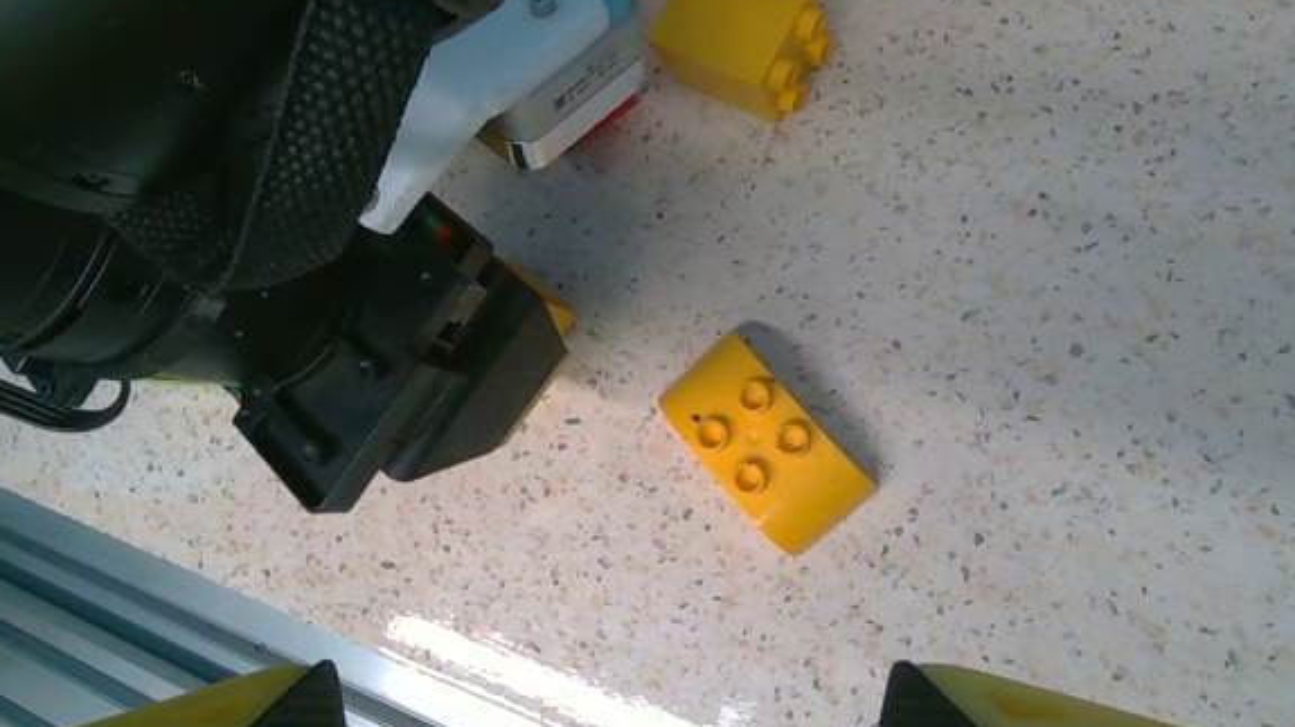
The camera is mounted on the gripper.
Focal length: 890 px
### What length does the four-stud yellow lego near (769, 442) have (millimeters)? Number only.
61

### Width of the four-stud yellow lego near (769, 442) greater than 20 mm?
yes

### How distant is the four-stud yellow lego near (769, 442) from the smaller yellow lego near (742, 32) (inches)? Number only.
4.5

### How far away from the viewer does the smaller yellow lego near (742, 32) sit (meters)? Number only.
0.248

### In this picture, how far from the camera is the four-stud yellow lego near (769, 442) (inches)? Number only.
9.7

